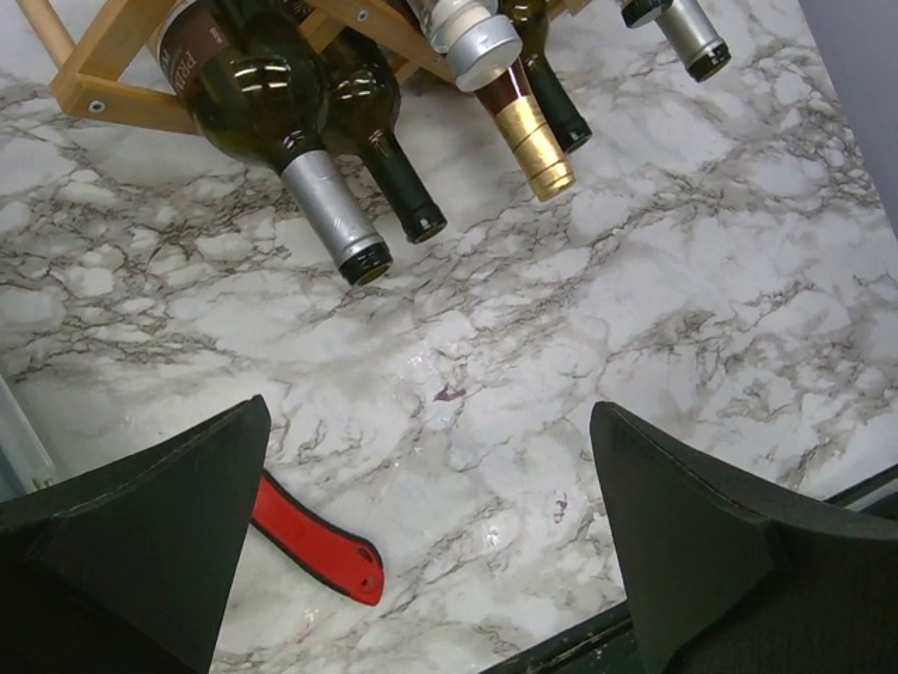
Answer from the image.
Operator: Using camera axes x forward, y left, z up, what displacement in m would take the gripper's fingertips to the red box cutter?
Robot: (0.232, 0.078, -0.127)
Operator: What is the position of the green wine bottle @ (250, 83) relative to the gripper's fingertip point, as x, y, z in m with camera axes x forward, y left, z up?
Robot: (0.115, 0.092, 0.145)
